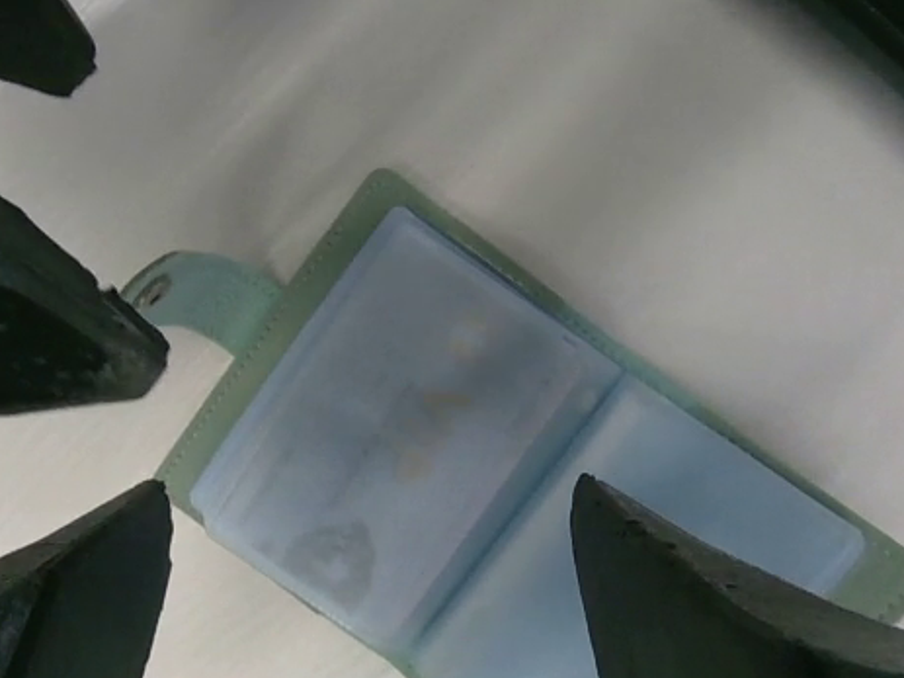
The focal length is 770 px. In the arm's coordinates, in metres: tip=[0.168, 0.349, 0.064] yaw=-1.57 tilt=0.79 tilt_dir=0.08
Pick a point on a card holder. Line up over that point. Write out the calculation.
Card holder: pixel (403, 424)
Where the gripper would land: (389, 460)
Offset right in the picture ≈ 0.004 m
Offset up in the picture ≈ 0.008 m
Picture right, in the arm's axes = (cos(yaw), sin(yaw)) = (cos(-1.57), sin(-1.57)) = (0.001, -1.000)
Picture up, in the arm's axes = (-sin(yaw), cos(yaw)) = (1.000, 0.001)
Move = offset right × picture right + offset up × picture up = 0.004 × (0.001, -1.000) + 0.008 × (1.000, 0.001) = (0.008, -0.004) m
New position = tip + move = (0.168, 0.349) + (0.008, -0.004) = (0.176, 0.345) m
Length of the move = √(0.008² + (-0.004)²) = 0.009 m
Lined up to begin with (within 0.02 m)? 0.009 < 0.02, so yes
